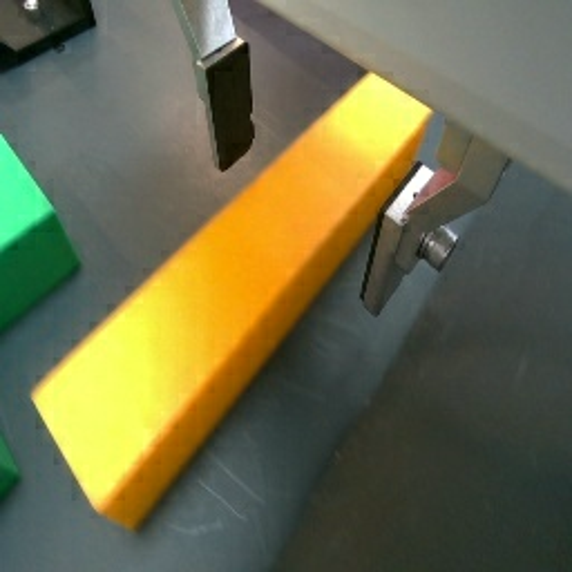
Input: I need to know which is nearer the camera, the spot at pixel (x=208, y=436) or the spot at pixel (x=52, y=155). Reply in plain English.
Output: I'd say the spot at pixel (x=208, y=436).
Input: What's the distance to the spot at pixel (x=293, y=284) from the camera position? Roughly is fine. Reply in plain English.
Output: I'd estimate 14cm.
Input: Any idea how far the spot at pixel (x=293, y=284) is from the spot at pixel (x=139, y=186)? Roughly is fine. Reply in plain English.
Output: That's roughly 11cm.
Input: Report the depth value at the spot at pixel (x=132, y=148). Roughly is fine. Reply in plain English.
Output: That's 21cm.
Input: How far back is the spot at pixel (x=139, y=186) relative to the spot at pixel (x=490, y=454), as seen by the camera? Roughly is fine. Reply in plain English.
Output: The spot at pixel (x=139, y=186) is 9cm farther back.
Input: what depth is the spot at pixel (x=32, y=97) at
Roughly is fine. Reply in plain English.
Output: It's about 22cm away.
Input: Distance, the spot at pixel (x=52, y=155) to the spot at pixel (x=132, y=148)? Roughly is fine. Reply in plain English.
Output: Somewhere around 4cm.
